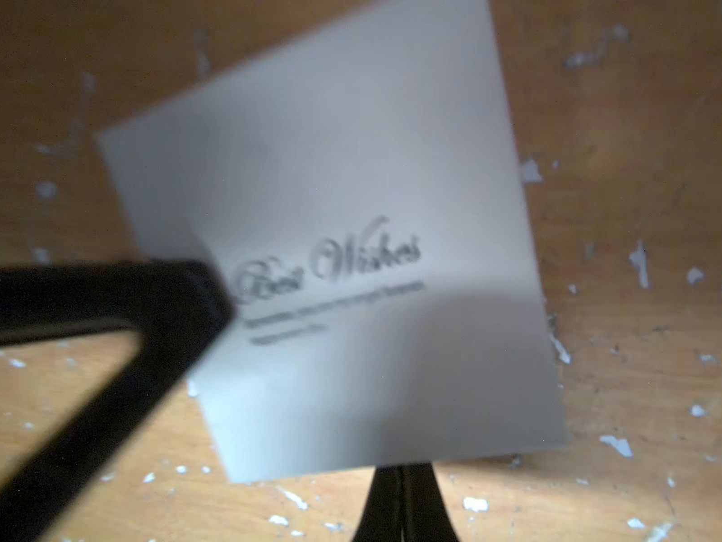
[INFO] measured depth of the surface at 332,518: 0.119 m
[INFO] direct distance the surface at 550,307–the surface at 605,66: 0.058 m
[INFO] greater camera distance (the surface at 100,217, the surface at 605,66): the surface at 100,217
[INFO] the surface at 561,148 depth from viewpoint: 0.074 m
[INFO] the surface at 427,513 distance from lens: 0.065 m
